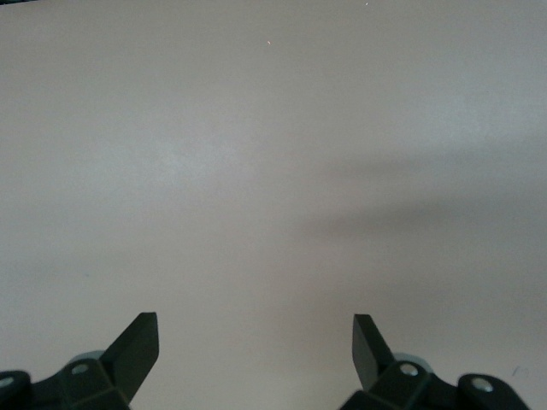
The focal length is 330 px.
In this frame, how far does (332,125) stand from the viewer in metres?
0.52

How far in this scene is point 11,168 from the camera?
56.7 cm

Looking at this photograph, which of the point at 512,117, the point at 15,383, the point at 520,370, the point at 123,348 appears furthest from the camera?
the point at 520,370

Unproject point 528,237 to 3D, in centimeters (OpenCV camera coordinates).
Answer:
(40.1, 4.5, 52.2)

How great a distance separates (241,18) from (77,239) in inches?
18.07

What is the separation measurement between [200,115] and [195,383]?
47.1cm

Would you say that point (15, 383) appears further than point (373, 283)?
No

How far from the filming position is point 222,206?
0.55m

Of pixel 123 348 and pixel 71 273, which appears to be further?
pixel 71 273

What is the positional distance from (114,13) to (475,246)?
685mm

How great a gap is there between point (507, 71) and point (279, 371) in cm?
60.4

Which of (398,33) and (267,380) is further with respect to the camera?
(267,380)

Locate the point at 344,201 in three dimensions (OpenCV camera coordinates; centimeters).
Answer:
(11.1, -1.3, 53.2)

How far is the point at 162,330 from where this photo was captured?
2.072 ft

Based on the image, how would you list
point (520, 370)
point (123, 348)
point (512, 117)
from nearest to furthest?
1. point (123, 348)
2. point (512, 117)
3. point (520, 370)

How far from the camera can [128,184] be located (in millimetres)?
554

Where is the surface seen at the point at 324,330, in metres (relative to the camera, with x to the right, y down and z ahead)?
(0.083, 0.207, 0.569)

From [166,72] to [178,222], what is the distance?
243mm

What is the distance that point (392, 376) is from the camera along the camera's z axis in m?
0.09

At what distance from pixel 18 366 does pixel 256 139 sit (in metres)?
0.65

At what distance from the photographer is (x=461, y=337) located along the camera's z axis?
0.55 m

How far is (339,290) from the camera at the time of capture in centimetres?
55.7

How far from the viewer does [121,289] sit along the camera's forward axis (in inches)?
22.94
